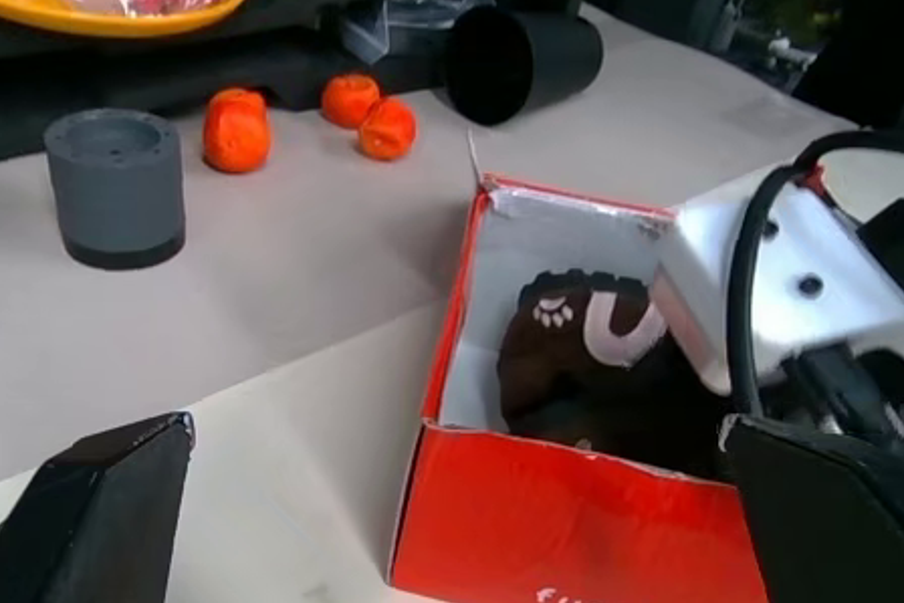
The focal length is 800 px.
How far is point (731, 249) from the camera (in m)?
0.20
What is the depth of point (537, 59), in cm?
53.1
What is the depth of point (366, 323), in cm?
38.8
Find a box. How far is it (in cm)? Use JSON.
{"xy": [590, 543], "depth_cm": 25.1}
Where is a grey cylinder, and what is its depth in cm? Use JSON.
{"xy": [116, 158], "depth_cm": 37.1}
